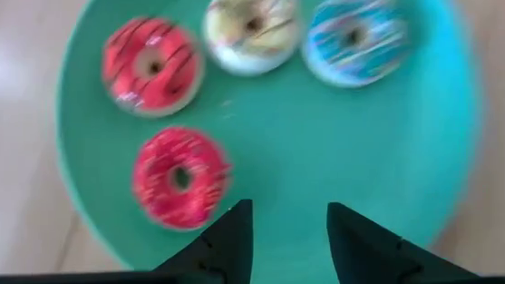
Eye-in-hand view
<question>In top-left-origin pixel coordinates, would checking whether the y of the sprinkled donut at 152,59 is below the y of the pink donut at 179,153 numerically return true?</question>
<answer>yes</answer>
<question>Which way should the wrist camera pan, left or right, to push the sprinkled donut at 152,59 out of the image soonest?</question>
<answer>right</answer>
